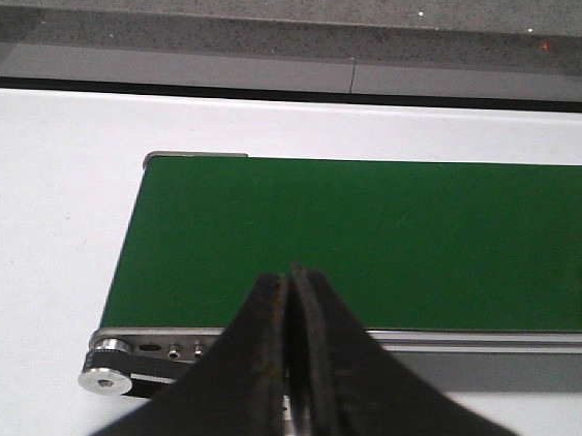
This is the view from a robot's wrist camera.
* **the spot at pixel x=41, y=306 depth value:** 14.6 in
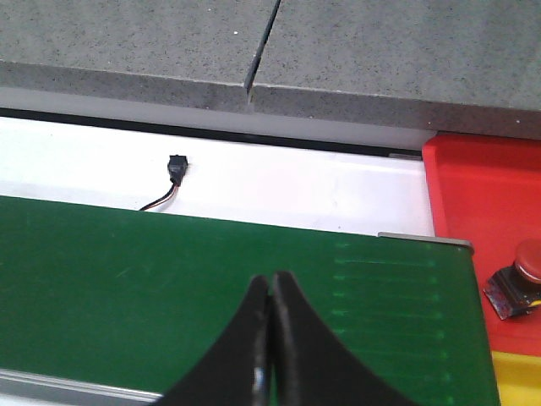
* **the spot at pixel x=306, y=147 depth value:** 21.1 in
